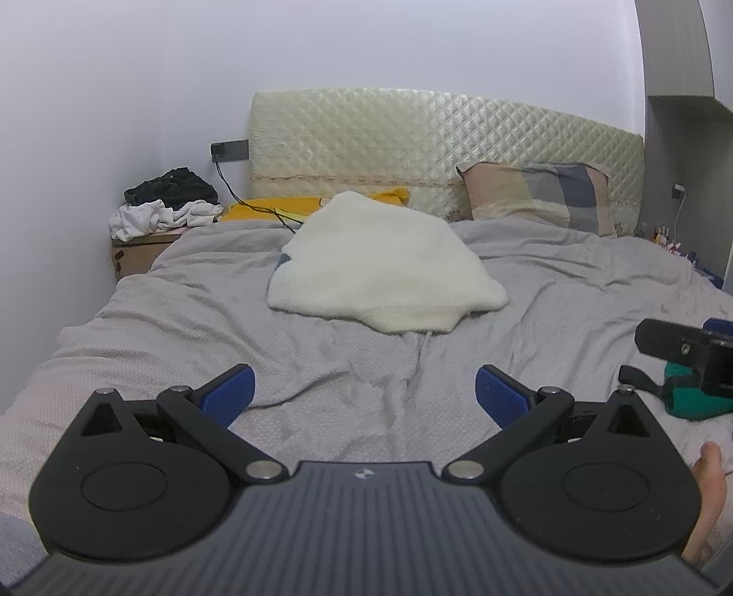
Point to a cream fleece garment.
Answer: (x=382, y=266)
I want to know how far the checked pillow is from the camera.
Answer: About 1159 mm.
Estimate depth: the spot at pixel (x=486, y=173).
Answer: 1183 mm.
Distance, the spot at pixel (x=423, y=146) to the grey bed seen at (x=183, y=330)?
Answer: Just about 1114 mm.
